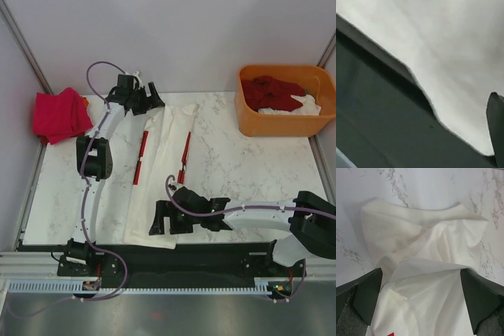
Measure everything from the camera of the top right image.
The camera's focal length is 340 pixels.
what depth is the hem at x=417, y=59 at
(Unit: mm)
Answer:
208
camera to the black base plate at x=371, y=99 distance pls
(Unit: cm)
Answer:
25.3
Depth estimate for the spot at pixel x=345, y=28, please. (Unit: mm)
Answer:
242
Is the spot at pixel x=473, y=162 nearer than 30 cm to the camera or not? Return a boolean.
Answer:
true
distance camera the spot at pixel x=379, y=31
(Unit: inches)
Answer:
8.6
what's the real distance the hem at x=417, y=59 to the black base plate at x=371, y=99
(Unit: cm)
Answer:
6.3
